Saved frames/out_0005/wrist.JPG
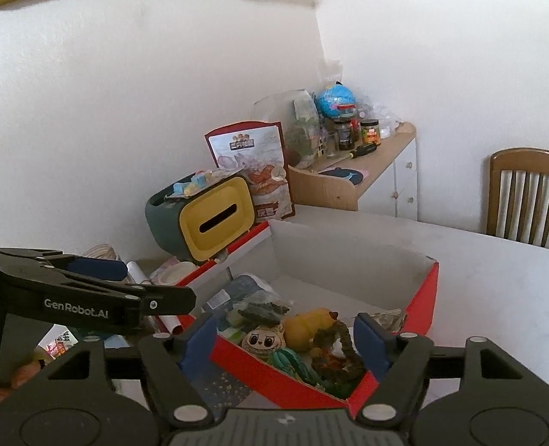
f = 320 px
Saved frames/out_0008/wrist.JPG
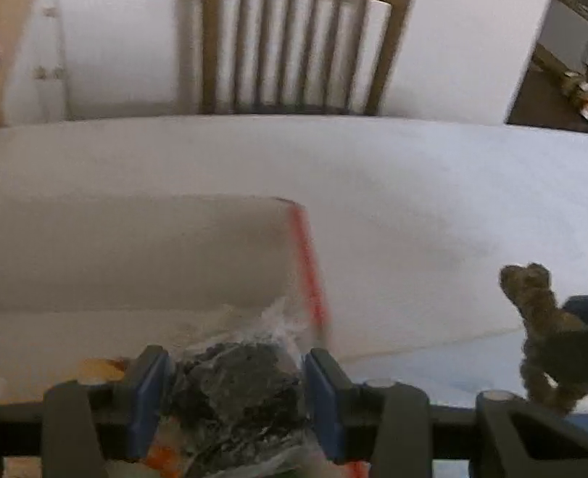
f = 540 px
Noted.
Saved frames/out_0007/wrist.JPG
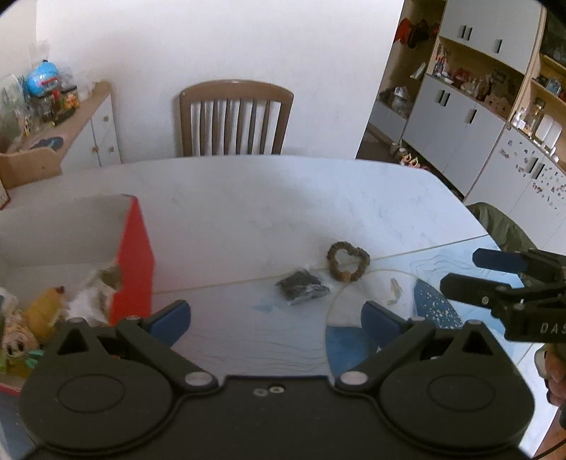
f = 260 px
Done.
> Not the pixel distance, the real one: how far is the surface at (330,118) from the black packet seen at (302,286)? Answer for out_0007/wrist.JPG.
112.0 centimetres
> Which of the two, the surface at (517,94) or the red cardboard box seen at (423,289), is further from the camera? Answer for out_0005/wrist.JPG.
the surface at (517,94)
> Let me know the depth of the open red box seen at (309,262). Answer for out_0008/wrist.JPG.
29.5 centimetres
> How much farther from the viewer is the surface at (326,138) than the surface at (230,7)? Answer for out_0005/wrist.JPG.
22.4 centimetres
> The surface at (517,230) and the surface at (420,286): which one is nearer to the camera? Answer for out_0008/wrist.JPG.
the surface at (420,286)
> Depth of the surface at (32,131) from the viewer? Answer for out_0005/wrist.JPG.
47.0 centimetres
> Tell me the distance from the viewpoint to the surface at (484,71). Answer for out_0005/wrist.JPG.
83.5 centimetres
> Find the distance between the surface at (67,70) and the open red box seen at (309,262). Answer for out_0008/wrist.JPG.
98.8 centimetres
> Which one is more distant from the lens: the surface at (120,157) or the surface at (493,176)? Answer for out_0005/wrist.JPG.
the surface at (493,176)
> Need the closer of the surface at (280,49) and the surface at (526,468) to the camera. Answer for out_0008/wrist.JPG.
the surface at (526,468)
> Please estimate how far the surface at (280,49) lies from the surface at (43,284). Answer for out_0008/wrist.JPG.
87.9 centimetres
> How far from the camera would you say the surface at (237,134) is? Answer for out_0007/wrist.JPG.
101.4 centimetres
